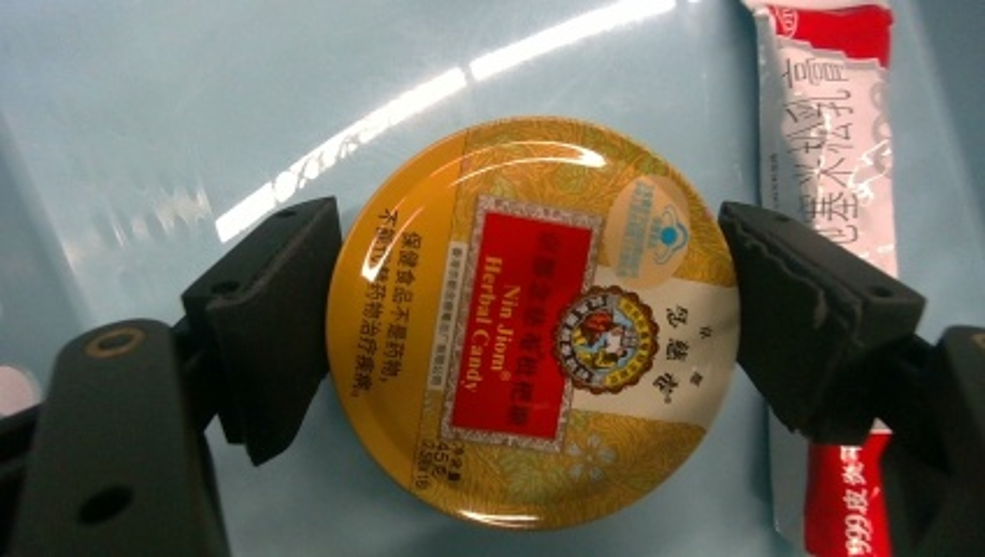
For my lab report, what is the width of the round yellow candy tin, in inches?
2.4 inches.
How much distance lies between the round yellow candy tin at pixel [530, 328] and the red label at pixel [530, 261], point to point, in inches?
0.4 inches.
